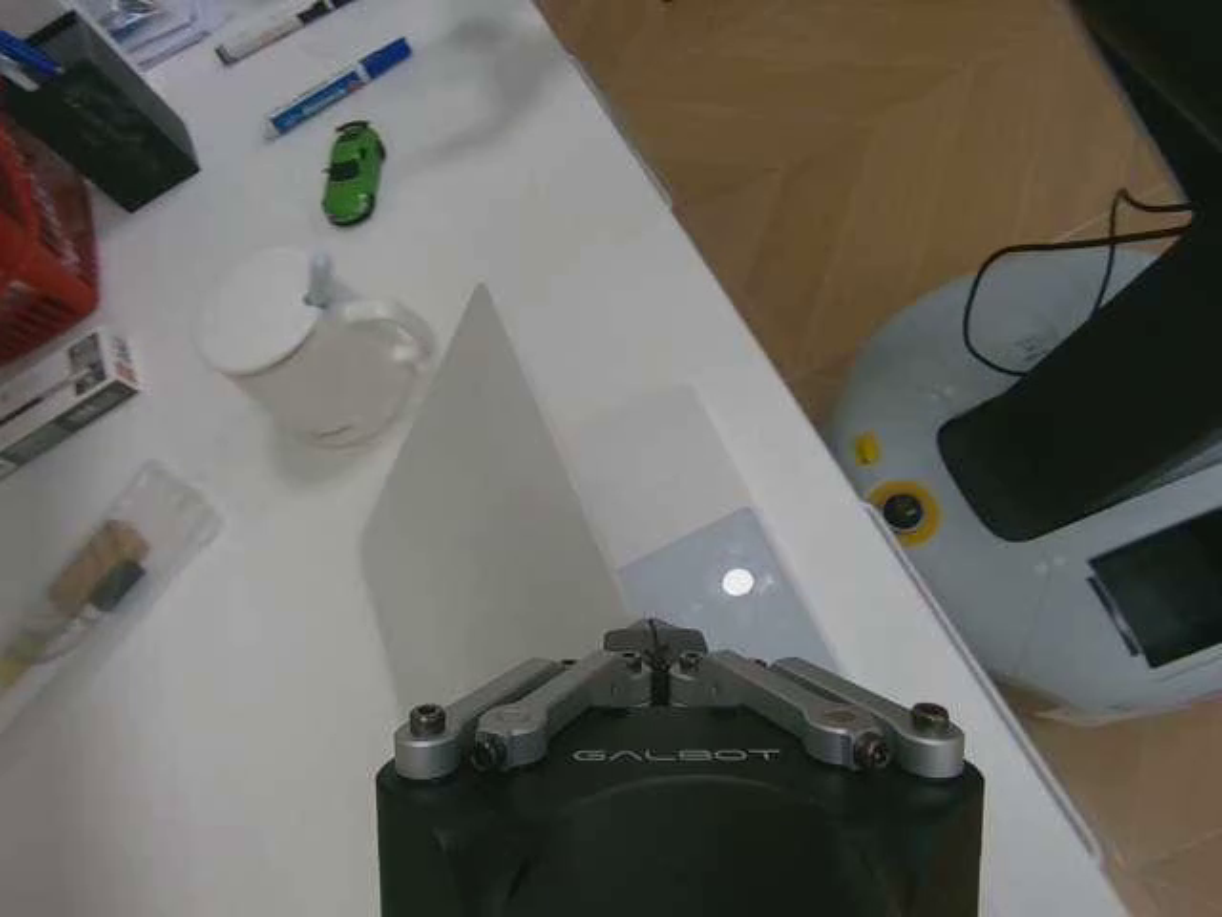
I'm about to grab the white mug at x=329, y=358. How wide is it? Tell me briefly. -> Measured across, the white mug at x=329, y=358 comes to 83 mm.
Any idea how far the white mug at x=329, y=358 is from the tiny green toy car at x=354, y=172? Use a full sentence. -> The segment joining the white mug at x=329, y=358 and the tiny green toy car at x=354, y=172 has a length of 215 mm.
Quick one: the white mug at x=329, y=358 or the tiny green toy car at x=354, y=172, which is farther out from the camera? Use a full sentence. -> Of the tiny green toy car at x=354, y=172 and the white mug at x=329, y=358, the one sitting further away is the tiny green toy car.
